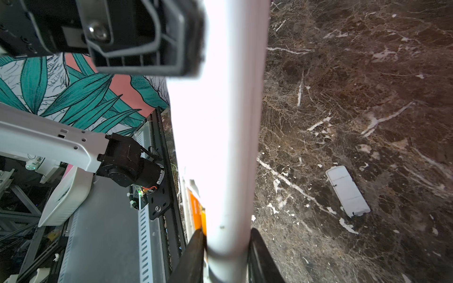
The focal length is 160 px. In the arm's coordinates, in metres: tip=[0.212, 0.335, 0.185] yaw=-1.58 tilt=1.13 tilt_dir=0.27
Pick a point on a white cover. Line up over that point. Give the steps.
White cover: pixel (348, 190)
Going straight down, the gripper lands at: (286, 248)
Gap right in the image ≈ 0.093 m
Gap up in the image ≈ 0.059 m
Image right, in the arm's axes = (cos(yaw), sin(yaw)) = (cos(-1.58), sin(-1.58)) = (-0.009, -1.000)
Image up, in the arm's axes = (-sin(yaw), cos(yaw)) = (1.000, -0.009)
Move = gap right × image right + gap up × image up = 0.093 × (-0.009, -1.000) + 0.059 × (1.000, -0.009) = (0.058, -0.094) m
Target = tip + move = (0.212, 0.335) + (0.058, -0.094) = (0.270, 0.241) m
Distance to move = √(0.058² + (-0.094)²) = 0.110 m
Lined up before moving (within 0.02 m)? 0.110 ≥ 0.02, so no
